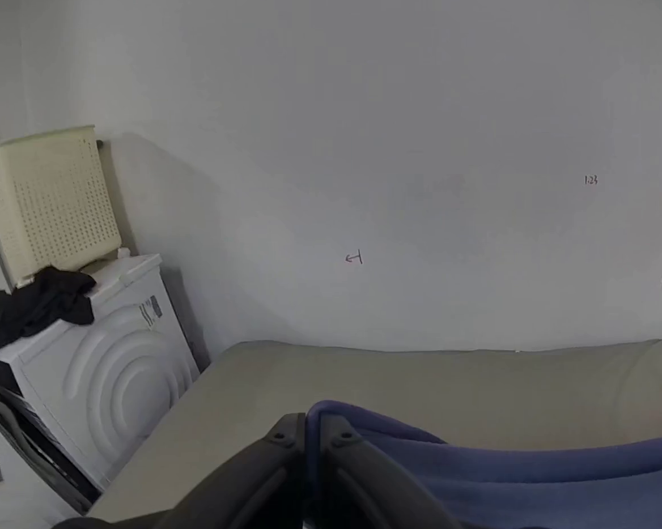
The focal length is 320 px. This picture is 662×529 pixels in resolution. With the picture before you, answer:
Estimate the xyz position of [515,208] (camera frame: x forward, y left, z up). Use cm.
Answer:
(71.0, -45.6, 14.3)

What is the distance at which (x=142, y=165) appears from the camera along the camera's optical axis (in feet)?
3.08

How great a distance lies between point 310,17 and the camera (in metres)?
0.65

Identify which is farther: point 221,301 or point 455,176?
point 221,301

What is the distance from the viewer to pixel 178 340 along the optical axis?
0.97 metres

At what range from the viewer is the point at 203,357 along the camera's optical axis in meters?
1.21

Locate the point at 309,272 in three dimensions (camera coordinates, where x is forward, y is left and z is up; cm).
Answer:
(93.0, 6.2, -2.2)

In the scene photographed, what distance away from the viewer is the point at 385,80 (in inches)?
26.86

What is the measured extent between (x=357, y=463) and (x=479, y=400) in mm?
718

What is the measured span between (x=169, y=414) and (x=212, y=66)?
96.0 centimetres

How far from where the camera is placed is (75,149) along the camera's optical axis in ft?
2.53

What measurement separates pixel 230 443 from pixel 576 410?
0.79 meters

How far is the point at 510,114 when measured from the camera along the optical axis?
63.2cm

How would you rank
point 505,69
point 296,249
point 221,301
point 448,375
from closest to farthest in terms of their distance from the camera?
point 505,69
point 448,375
point 296,249
point 221,301

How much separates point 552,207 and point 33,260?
1390 mm

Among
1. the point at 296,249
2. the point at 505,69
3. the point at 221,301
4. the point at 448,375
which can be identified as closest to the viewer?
the point at 505,69

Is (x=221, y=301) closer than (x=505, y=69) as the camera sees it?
No

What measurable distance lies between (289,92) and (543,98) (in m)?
0.62

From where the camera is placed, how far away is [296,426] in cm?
9.5

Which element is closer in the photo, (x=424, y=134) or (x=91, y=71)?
(x=424, y=134)

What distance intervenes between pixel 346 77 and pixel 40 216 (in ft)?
3.02

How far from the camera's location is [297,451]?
0.268 feet

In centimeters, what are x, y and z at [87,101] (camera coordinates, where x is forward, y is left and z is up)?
(88.9, 91.3, 64.2)
